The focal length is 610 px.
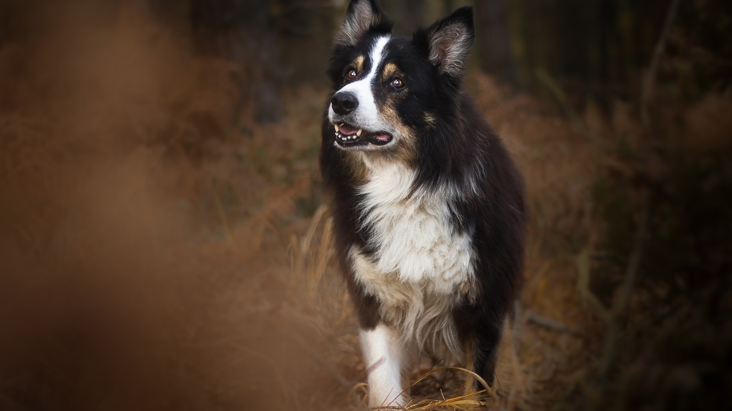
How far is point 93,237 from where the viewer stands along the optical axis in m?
3.30

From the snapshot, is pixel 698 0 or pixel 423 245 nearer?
pixel 698 0

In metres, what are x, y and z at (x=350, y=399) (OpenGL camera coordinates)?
(-0.09, -1.06, -3.34)

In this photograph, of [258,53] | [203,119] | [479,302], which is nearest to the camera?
[479,302]

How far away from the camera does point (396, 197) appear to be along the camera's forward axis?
11.9 feet

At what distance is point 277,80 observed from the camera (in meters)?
7.28

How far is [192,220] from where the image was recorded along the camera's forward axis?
16.0ft

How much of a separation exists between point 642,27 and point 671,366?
1562 centimetres

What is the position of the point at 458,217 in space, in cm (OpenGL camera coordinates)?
(51, -7, -346)

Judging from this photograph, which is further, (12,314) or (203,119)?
(203,119)

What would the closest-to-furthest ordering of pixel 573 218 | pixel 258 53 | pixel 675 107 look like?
pixel 675 107 → pixel 573 218 → pixel 258 53

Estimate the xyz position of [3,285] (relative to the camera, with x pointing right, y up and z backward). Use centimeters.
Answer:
(-188, -41, -308)

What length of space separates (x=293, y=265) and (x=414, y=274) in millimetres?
1424

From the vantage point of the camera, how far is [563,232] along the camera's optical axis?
16.0ft

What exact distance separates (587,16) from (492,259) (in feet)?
76.6

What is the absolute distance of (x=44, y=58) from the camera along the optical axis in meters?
5.57

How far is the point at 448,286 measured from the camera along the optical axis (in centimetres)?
342

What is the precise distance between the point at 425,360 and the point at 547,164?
7.42 ft

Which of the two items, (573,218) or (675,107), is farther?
(573,218)

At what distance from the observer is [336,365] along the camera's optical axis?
12.7ft

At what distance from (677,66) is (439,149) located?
1.28m

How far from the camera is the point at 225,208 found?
17.3 ft

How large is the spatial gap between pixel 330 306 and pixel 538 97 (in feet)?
33.8
